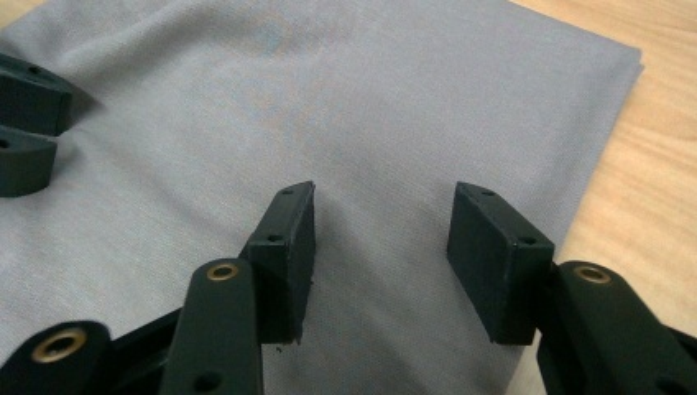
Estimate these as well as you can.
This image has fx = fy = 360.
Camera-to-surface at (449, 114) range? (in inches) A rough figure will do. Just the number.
5

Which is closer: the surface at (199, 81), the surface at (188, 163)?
surface at (188, 163)

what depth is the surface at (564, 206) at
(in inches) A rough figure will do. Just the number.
5

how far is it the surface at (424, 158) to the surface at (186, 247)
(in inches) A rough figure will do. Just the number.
3

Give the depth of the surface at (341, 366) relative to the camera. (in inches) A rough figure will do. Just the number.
3

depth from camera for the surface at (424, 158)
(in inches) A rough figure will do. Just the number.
4

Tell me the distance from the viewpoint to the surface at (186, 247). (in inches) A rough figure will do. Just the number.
4

